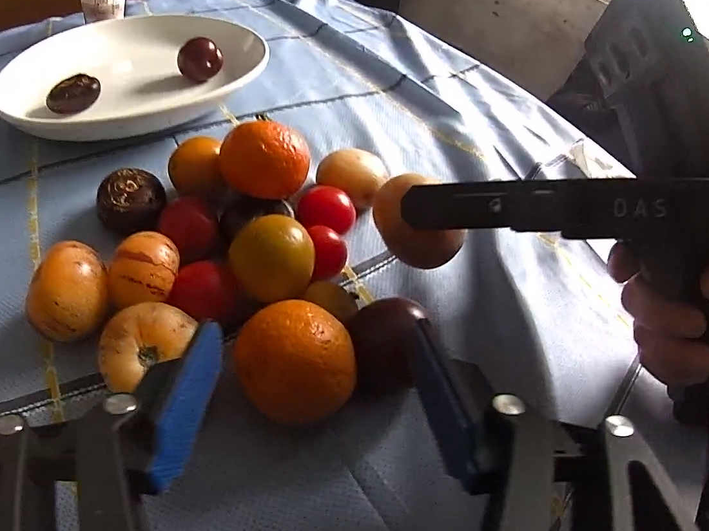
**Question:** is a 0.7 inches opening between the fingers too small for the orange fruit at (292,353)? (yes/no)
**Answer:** Yes

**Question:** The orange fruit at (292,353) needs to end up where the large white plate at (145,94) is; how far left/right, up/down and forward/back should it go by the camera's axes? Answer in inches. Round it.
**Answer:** Left by 5 inches, then up by 6 inches, then forward by 7 inches

